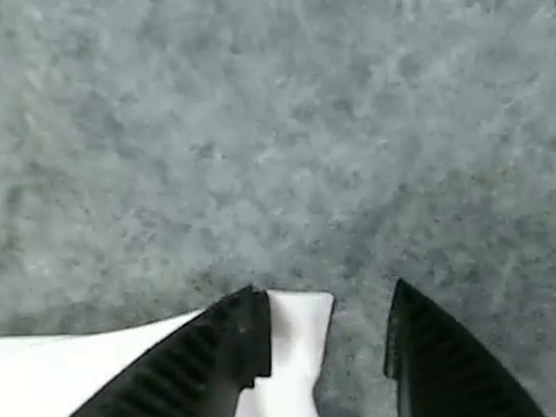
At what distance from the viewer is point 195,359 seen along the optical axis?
10.7 cm

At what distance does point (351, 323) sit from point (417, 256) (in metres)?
0.019

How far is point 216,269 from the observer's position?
0.410 feet

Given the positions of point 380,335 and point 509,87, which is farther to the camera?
point 380,335

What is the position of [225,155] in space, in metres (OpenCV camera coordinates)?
(-0.009, -0.009, 0.115)

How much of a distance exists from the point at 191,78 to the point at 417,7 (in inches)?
1.53

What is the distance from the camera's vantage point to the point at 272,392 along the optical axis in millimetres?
130

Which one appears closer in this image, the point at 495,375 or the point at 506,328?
the point at 495,375

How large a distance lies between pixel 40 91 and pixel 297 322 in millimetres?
63

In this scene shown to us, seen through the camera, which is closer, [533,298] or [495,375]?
[495,375]

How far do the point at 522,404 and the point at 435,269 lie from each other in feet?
0.109

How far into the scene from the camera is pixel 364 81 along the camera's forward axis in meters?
0.108

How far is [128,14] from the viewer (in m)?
0.107

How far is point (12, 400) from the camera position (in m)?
0.139

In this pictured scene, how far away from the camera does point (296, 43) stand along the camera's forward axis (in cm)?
10.7

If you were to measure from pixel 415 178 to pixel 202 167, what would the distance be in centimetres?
3.8

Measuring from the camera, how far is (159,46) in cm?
10.9

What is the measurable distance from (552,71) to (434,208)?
0.030m

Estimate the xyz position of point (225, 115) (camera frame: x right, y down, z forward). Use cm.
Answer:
(-0.9, -1.6, 11.3)

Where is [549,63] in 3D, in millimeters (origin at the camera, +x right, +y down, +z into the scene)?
(45, -24, 105)

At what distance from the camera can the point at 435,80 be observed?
10.7 cm
